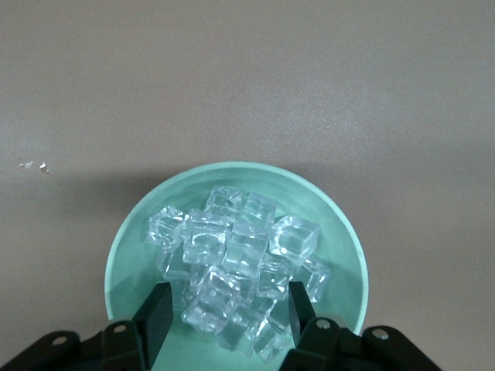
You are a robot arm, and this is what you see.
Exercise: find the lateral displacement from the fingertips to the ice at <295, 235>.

38 millimetres to the right

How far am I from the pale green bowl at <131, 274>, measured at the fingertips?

roughly 56 millimetres

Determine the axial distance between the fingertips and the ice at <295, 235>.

roughly 18 millimetres

